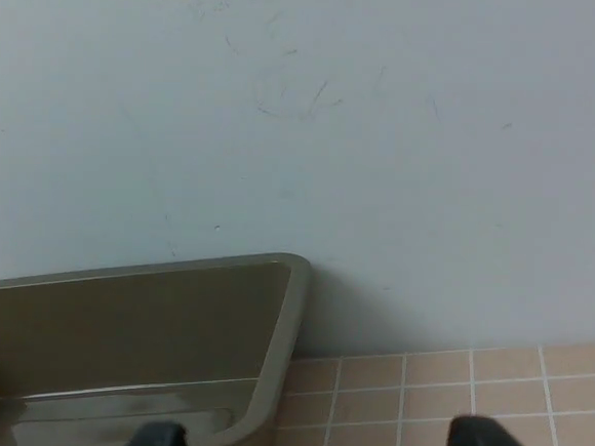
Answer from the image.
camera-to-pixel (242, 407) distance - 658 millimeters
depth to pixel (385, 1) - 580 millimeters
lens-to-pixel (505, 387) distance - 626 millimeters
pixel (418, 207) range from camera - 638 millimeters
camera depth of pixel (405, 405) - 627 millimeters
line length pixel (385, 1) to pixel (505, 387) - 266 millimeters
